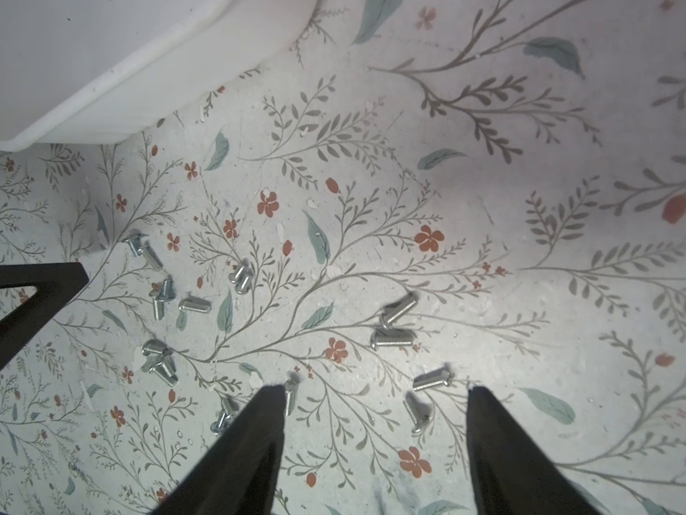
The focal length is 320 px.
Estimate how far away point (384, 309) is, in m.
0.18
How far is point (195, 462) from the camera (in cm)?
25.9
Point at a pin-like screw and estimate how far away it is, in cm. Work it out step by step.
Location: (384, 338)
Edge pixels: (370, 340), (414, 335)
Span in pixels = √((414 − 370)² + (340 − 335)²) = 44 px
True span ≈ 2.5 cm
Distance from the camera = focal length × true span ÷ span in pixels = 320 × 2.5 ÷ 44 = 18.2 cm
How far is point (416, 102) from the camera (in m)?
0.16
